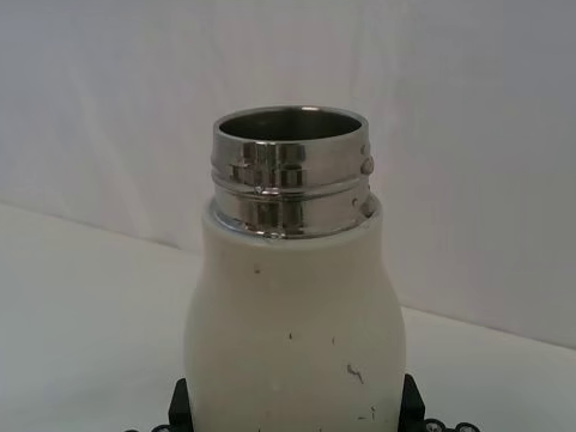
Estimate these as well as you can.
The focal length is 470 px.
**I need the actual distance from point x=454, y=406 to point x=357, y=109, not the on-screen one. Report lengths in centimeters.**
About 22.7 cm.

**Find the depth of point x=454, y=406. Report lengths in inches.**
About 12.5 in.

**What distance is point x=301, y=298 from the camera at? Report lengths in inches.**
About 4.6 in.

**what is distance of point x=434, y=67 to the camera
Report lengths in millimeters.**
About 331 mm.

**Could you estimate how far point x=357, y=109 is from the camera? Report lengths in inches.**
About 14.5 in.

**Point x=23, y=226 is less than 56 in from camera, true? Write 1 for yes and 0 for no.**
1

